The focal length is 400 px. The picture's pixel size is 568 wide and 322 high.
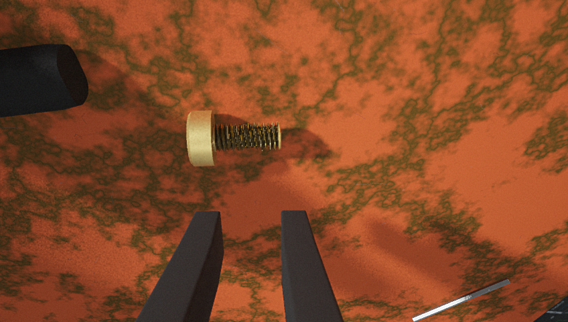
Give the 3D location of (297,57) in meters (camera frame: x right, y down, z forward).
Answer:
(0.005, -0.041, 0.157)

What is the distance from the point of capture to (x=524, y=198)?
8.86 inches

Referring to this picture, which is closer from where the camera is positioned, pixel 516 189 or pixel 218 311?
pixel 516 189

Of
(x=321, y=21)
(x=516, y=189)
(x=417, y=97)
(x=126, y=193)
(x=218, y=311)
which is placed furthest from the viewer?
(x=218, y=311)

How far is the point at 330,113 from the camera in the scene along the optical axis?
0.176 metres

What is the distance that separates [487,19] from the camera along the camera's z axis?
0.153 meters

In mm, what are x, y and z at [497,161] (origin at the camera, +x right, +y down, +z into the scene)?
(109, 0, 204)

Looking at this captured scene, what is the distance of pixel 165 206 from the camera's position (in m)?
0.206

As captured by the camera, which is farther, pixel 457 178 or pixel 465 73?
pixel 457 178

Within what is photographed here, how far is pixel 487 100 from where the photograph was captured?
0.178 metres

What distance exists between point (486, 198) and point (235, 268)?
0.497 ft

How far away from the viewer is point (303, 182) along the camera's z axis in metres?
0.203

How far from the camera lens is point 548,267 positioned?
0.276 meters

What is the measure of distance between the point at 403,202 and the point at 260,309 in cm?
13.1

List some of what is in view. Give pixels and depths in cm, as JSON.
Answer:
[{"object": "bolt", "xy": [223, 137], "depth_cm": 16.2}, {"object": "plug", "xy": [40, 80], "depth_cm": 13.6}]

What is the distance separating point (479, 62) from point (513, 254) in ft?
0.513

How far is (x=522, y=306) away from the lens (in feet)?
1.019

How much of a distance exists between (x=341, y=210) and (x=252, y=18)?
0.116 metres
